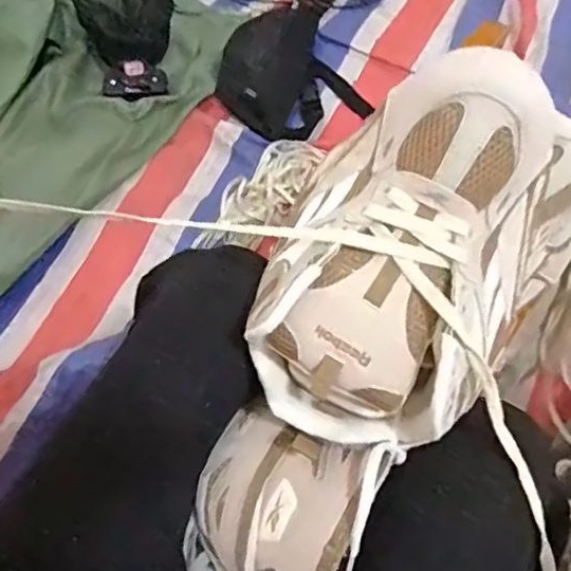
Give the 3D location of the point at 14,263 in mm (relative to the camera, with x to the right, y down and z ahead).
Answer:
(-402, -33, 932)

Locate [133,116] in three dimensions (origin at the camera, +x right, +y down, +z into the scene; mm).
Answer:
(-257, -286, 1067)

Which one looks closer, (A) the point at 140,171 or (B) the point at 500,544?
(B) the point at 500,544

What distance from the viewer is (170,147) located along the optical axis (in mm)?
1072

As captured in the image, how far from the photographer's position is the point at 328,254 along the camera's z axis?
1.132 ft

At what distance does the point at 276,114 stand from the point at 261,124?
0.03m

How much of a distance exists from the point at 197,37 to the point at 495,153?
0.90 meters

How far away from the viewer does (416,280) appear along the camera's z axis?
34.4 centimetres

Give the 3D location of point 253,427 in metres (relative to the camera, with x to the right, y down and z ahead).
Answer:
(-0.022, 0.095, 0.426)

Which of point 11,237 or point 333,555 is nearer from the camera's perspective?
point 333,555

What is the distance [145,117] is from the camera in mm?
1065

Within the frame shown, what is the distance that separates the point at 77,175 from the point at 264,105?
0.37m

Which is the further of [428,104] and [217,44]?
[217,44]

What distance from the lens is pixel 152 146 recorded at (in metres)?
1.06

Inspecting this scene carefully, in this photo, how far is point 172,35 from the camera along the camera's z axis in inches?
43.27

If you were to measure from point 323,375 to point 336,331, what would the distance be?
26 millimetres

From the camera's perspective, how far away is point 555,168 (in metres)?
0.42

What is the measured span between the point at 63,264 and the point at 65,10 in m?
0.47

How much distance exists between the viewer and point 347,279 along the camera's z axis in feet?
1.14

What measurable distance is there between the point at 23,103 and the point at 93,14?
20.9cm

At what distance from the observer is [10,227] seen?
952 mm

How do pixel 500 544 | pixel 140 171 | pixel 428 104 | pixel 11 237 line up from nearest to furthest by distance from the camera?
pixel 428 104, pixel 500 544, pixel 11 237, pixel 140 171

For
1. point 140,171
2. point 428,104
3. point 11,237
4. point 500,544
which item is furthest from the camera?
point 140,171
